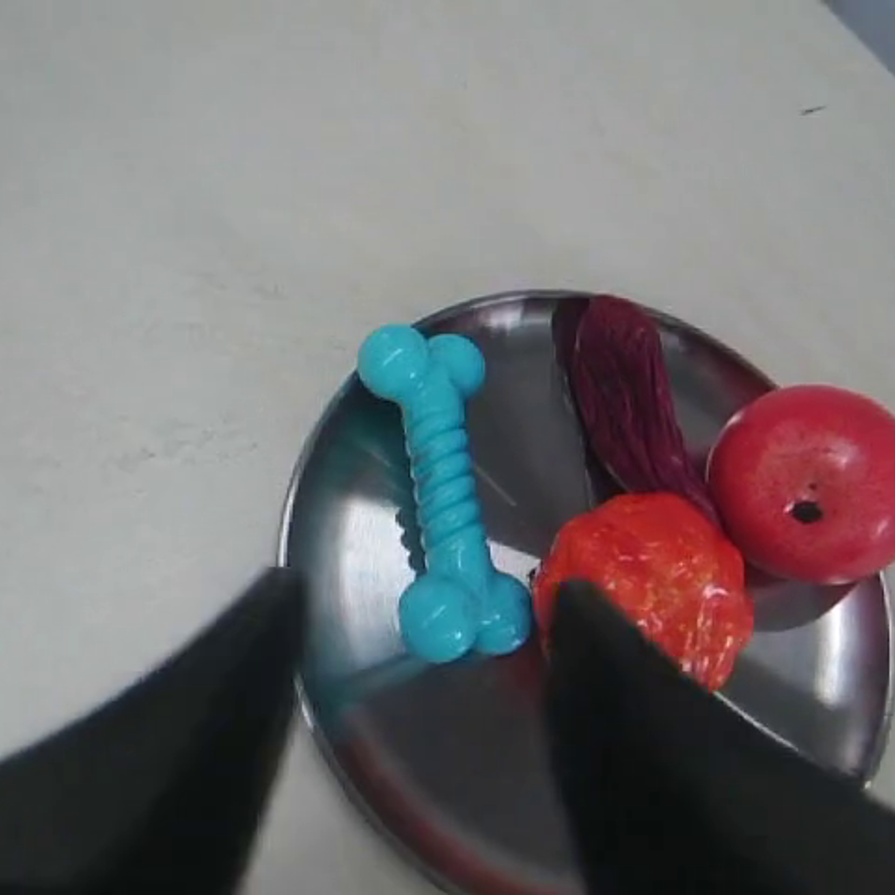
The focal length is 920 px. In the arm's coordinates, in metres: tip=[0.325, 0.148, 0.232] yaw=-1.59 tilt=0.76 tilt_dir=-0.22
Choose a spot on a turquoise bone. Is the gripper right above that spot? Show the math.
Turquoise bone: at (440, 493)
Spot straight below the gripper: (273, 736)
Error right in the image ~ 0.056 m
Error up in the image ~ 0.088 m
Image right, in the arm's axes = (cos(yaw), sin(yaw)) = (cos(-1.59), sin(-1.59)) = (-0.019, -1.000)
Image up, in the arm's axes = (-sin(yaw), cos(yaw)) = (1.000, -0.019)
Move = error right * image right + error up * image up = 0.056 * (-0.019, -1.000) + 0.088 * (1.000, -0.019) = (0.087, -0.058) m
New position = tip + move = (0.325, 0.148) + (0.087, -0.058) = (0.412, 0.090) m
Length of the move = sqrt(0.087**2 + (-0.058)**2) = 0.105 m
Lined up (within 0.02 m)? 0.105 >= 0.02, so no
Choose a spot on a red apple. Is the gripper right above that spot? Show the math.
Red apple: at (817, 481)
Spot straight below the gripper: (273, 736)
Error right in the image ~ 0.198 m
Error up in the image ~ 0.094 m
Image right, in the arm's axes = (cos(yaw), sin(yaw)) = (cos(-1.59), sin(-1.59)) = (-0.019, -1.000)
Image up, in the arm's axes = (-sin(yaw), cos(yaw)) = (1.000, -0.019)
Move = error right * image right + error up * image up = 0.198 * (-0.019, -1.000) + 0.094 * (1.000, -0.019) = (0.090, -0.200) m
New position = tip + move = (0.325, 0.148) + (0.090, -0.200) = (0.415, -0.052) m
Length of the move = sqrt(0.090**2 + (-0.200)**2) = 0.219 m
Lined up (within 0.02 m)? 0.219 >= 0.02, so no
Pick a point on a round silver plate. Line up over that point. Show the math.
Round silver plate: at (373, 560)
Spot straight below the gripper: (273, 736)
Error right in the image ~ 0.036 m
Error up in the image ~ 0.067 m
Image right, in the arm's axes = (cos(yaw), sin(yaw)) = (cos(-1.59), sin(-1.59)) = (-0.019, -1.000)
Image up, in the arm's axes = (-sin(yaw), cos(yaw)) = (1.000, -0.019)
Move = error right * image right + error up * image up = 0.036 * (-0.019, -1.000) + 0.067 * (1.000, -0.019) = (0.066, -0.037) m
New position = tip + move = (0.325, 0.148) + (0.066, -0.037) = (0.391, 0.111) m
Length of the move = sqrt(0.066**2 + (-0.037)**2) = 0.076 m
Lined up before moving (within 0.02 m)? 0.076 >= 0.02, so no
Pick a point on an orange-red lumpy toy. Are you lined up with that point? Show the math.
Orange-red lumpy toy: at (653, 578)
Spot straight below the gripper: (273, 736)
Error right in the image ~ 0.128 m
Error up in the image ~ 0.053 m
Image right, in the arm's axes = (cos(yaw), sin(yaw)) = (cos(-1.59), sin(-1.59)) = (-0.019, -1.000)
Image up, in the arm's axes = (-sin(yaw), cos(yaw)) = (1.000, -0.019)
Move = error right * image right + error up * image up = 0.128 * (-0.019, -1.000) + 0.053 * (1.000, -0.019) = (0.051, -0.129) m
New position = tip + move = (0.325, 0.148) + (0.051, -0.129) = (0.376, 0.019) m
Length of the move = sqrt(0.051**2 + (-0.129)**2) = 0.139 m
Lined up (within 0.02 m)? 0.139 >= 0.02, so no
